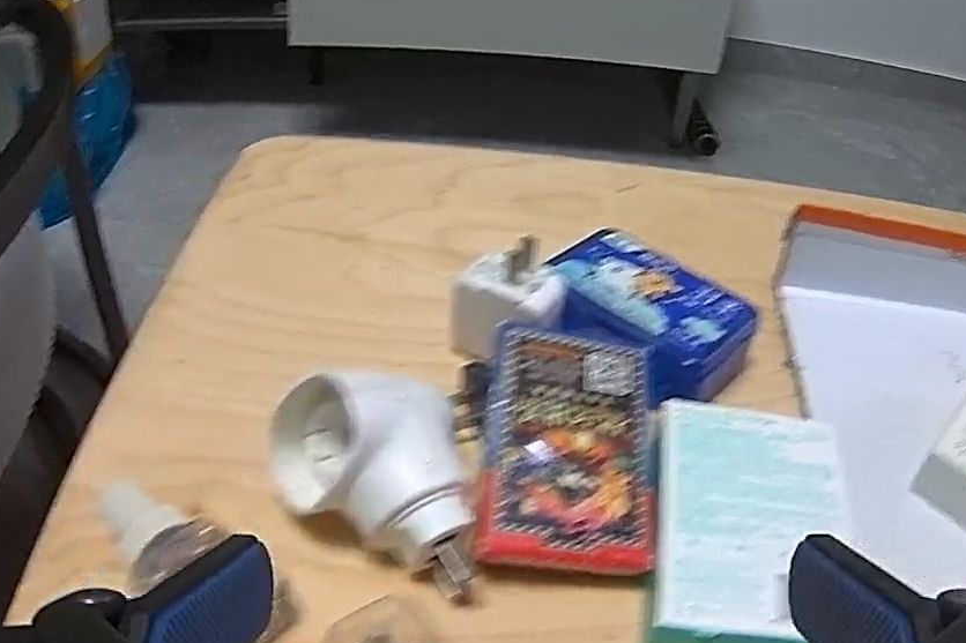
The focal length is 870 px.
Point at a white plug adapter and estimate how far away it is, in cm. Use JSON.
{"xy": [371, 455], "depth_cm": 26.8}
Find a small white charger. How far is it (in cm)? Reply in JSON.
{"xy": [496, 293], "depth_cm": 34.6}
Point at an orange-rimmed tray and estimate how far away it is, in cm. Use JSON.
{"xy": [896, 339], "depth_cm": 41.2}
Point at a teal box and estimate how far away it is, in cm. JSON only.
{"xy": [740, 543], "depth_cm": 27.3}
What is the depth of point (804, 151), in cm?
143.3
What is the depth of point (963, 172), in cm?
147.4
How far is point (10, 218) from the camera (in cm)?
36.0
